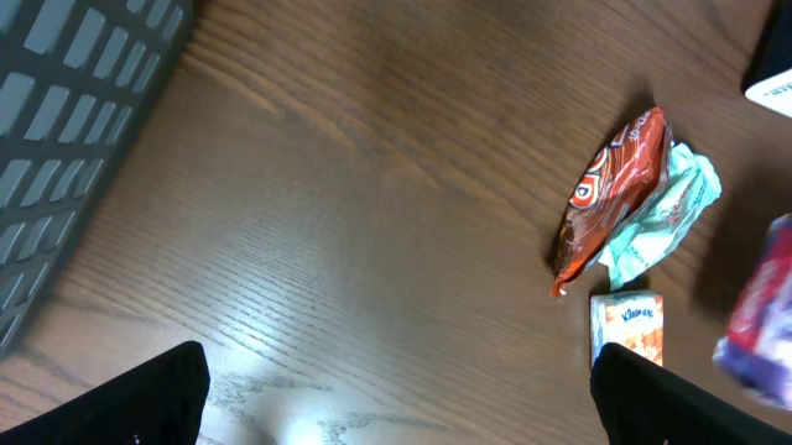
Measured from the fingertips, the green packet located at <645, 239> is 28.0 cm away.
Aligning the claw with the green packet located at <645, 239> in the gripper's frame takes 18.7 cm right and 7.1 cm down.
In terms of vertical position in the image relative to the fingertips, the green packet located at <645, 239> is further up.
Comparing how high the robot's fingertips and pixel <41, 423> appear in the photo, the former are higher.
